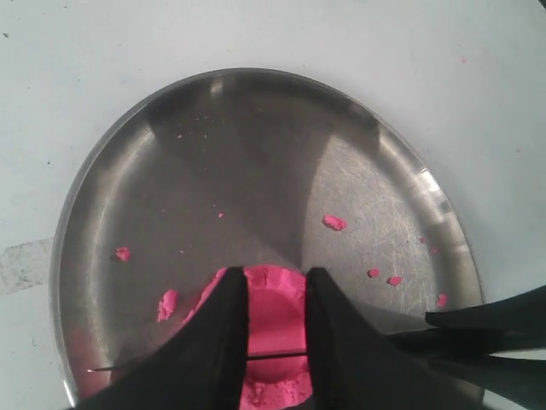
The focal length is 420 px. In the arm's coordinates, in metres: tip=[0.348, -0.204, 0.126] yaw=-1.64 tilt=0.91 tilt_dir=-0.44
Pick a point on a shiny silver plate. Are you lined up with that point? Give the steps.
Shiny silver plate: at (257, 145)
Spot straight below the gripper: (183, 341)
Gap right in the picture ≈ 0.036 m
Gap up in the picture ≈ 0.120 m
Picture right, in the arm's axes = (cos(yaw), sin(yaw)) = (cos(-1.64), sin(-1.64)) = (-0.069, -0.998)
Picture up, in the arm's axes = (-sin(yaw), cos(yaw)) = (0.998, -0.069)
Move = gap right * picture right + gap up * picture up = 0.036 * (-0.069, -0.998) + 0.120 * (0.998, -0.069) = (0.117, -0.044) m
New position = tip + move = (0.348, -0.204) + (0.117, -0.044) = (0.465, -0.248) m
Length of the move = sqrt(0.117^2 + (-0.044)^2) = 0.125 m
Lined up (within 0.02 m)? 0.125 >= 0.02, so no
